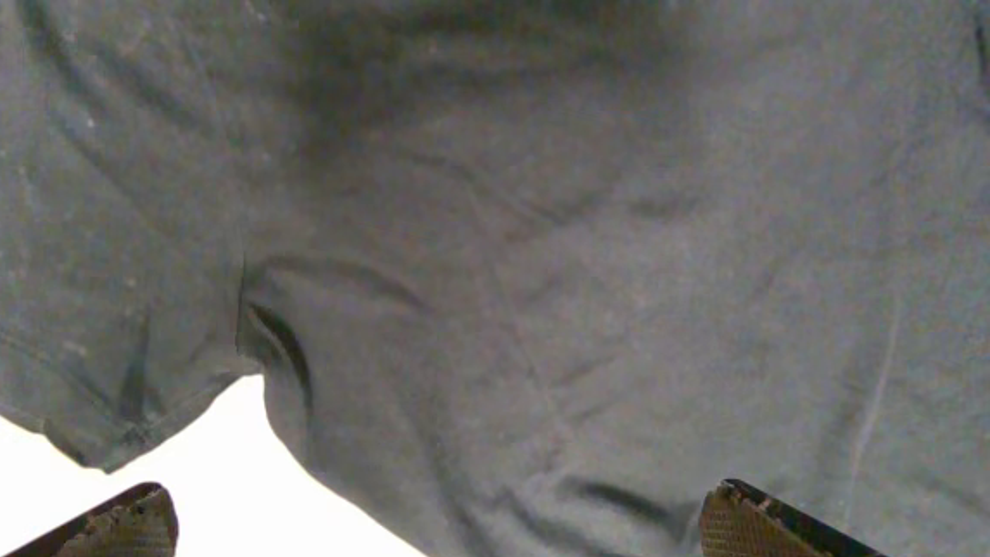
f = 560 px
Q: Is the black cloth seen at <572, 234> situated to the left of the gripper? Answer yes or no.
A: no
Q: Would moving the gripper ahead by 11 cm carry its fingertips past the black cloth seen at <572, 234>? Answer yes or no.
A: no
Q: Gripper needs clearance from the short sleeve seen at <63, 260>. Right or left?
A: right
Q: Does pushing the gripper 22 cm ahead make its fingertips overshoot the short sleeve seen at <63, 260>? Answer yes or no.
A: yes
